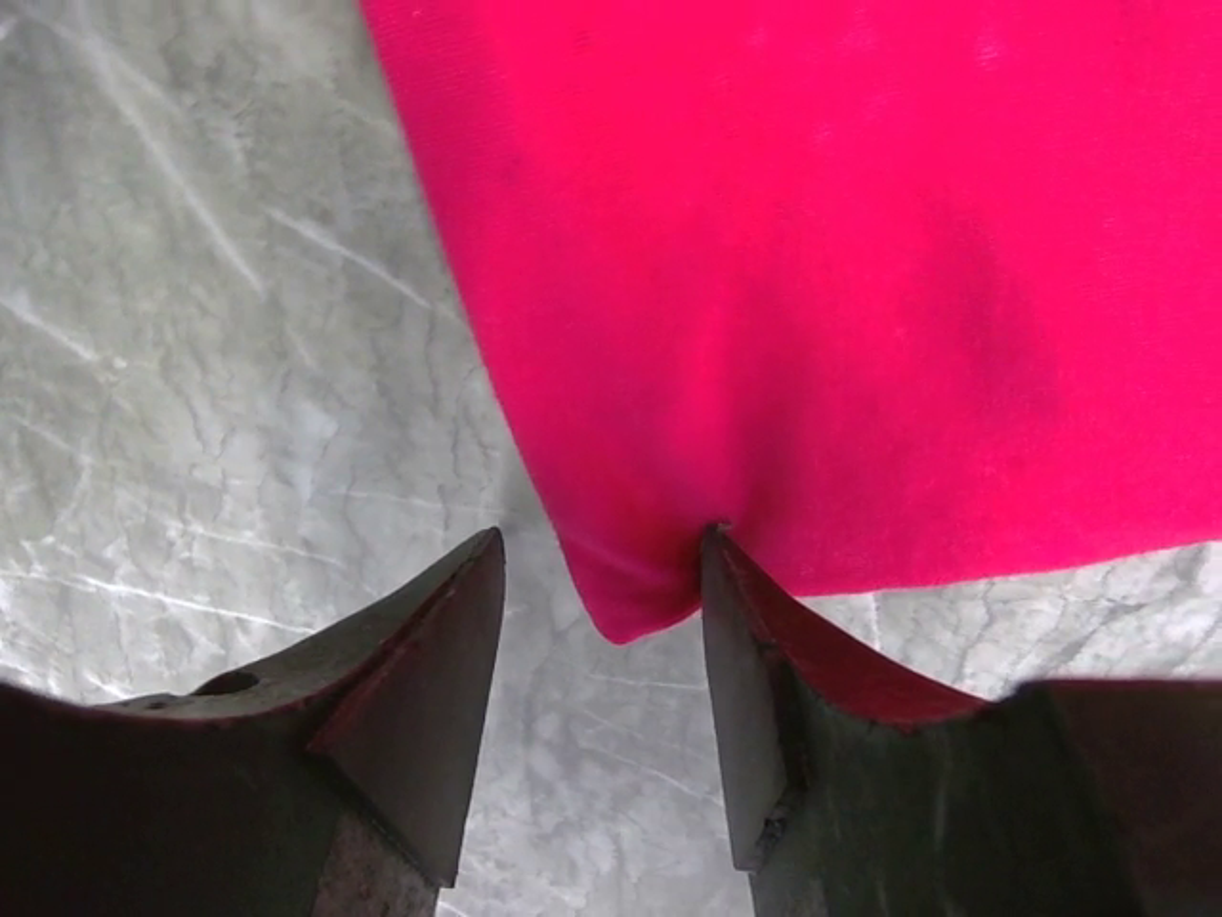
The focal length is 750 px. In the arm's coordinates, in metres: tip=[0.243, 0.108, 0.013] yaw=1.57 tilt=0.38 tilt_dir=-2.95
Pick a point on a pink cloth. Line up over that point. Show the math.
Pink cloth: pixel (850, 281)
Where the gripper would land: (600, 540)
Error right in the image ≈ 0.042 m
Error up in the image ≈ 0.054 m
Image right, in the arm's axes = (cos(yaw), sin(yaw)) = (cos(1.57), sin(1.57)) = (0.001, 1.000)
Image up, in the arm's axes = (-sin(yaw), cos(yaw)) = (-1.000, 0.001)
Move = error right * image right + error up * image up = 0.042 * (0.001, 1.000) + 0.054 * (-1.000, 0.001) = (-0.054, 0.042) m
Goal = tip + move = (0.243, 0.108) + (-0.054, 0.042) = (0.189, 0.150) m
Length of the move = sqrt((-0.054)^2 + 0.042^2) = 0.068 m
Lined up before moving (within 0.02 m)? 0.068 >= 0.02, so no
